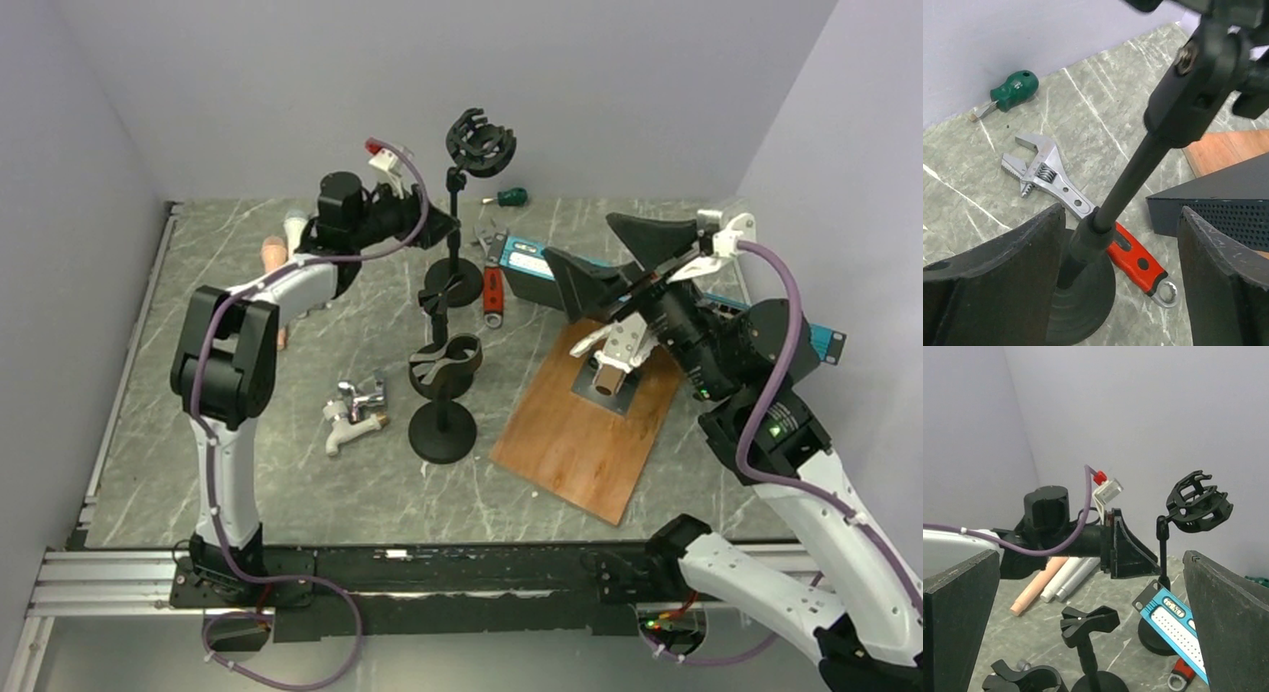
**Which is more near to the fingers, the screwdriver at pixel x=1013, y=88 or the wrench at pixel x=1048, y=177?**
That's the wrench.

